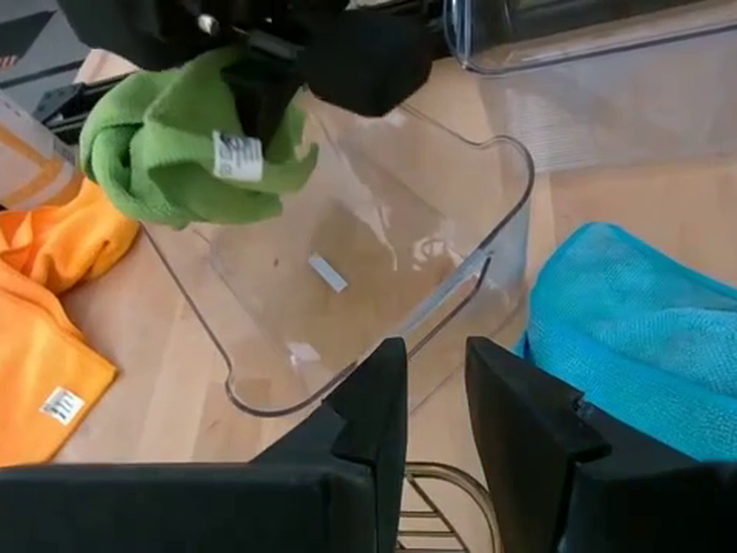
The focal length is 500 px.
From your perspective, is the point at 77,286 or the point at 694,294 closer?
the point at 694,294

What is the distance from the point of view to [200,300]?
0.397 meters

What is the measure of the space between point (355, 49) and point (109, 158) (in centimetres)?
12.9

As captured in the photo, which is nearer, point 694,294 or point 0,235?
point 694,294

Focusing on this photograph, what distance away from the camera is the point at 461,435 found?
279 millimetres

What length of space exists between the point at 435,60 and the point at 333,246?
0.644 feet

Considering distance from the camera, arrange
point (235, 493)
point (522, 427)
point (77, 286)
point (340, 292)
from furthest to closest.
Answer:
point (77, 286), point (340, 292), point (522, 427), point (235, 493)

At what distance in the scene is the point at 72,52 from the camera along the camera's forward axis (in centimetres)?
284.9

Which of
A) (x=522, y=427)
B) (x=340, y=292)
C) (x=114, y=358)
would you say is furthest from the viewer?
(x=114, y=358)

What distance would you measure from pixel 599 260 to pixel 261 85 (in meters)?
0.207

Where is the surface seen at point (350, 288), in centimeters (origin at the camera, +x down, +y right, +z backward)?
(0.8, -1.2, -35.3)

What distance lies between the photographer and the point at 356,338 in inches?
13.05

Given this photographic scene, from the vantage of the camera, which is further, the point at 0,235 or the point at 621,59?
the point at 0,235

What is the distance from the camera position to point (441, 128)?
396 millimetres

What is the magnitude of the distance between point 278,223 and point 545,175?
20.9 centimetres

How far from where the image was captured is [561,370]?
0.788 feet

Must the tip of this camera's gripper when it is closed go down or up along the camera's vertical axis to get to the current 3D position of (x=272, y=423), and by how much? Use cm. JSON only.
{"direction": "down", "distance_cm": 7.5}

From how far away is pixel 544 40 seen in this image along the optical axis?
15.35 inches

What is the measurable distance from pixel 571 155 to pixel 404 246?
127 mm

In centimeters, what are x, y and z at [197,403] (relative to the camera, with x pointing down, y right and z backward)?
(8.9, -12.0, -35.2)

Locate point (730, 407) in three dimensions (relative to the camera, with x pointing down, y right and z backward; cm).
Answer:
(4.9, 13.4, -17.7)

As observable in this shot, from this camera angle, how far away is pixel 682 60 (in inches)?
9.83

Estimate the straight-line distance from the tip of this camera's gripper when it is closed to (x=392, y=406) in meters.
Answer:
0.032

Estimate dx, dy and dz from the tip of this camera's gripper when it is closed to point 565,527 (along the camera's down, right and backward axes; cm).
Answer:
(1.0, 1.0, 5.0)

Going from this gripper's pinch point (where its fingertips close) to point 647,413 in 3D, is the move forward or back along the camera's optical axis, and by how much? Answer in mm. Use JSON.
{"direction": "forward", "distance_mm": 95}

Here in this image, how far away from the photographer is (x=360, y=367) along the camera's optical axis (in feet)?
0.287

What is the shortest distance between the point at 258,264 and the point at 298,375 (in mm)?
104
